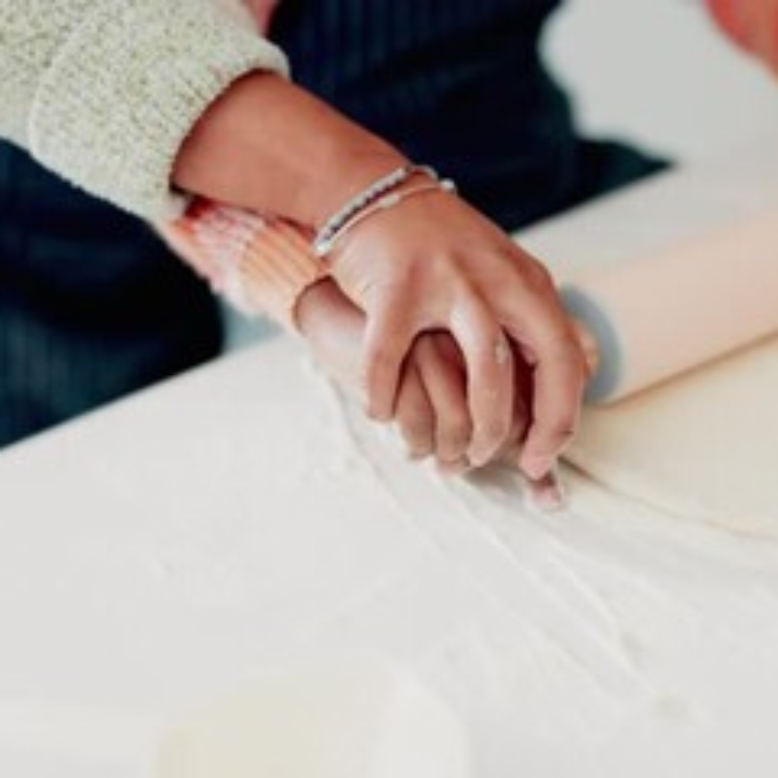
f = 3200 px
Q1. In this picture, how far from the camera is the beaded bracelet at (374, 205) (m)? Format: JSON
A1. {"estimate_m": 1.37}

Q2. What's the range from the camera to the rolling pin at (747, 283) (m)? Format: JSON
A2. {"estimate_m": 1.50}

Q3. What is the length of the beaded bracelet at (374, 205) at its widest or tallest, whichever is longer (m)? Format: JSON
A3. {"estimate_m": 0.06}

